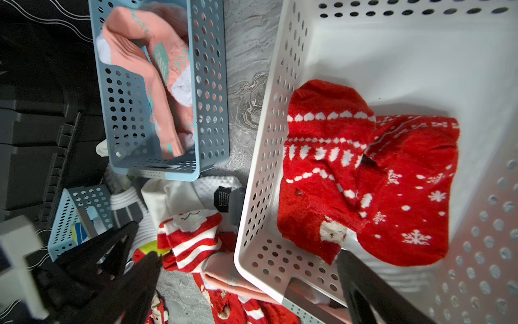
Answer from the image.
**In normalised coordinates running from -1 at the right edge to +1 at the left edge, is the white basket at pixel [436, 63]'s horizontal coordinate positive or negative?**
negative

**Which of the image's two halves, right or left, should you print if you want the part of the blue basket at pixel [133, 143] in the print?**
left

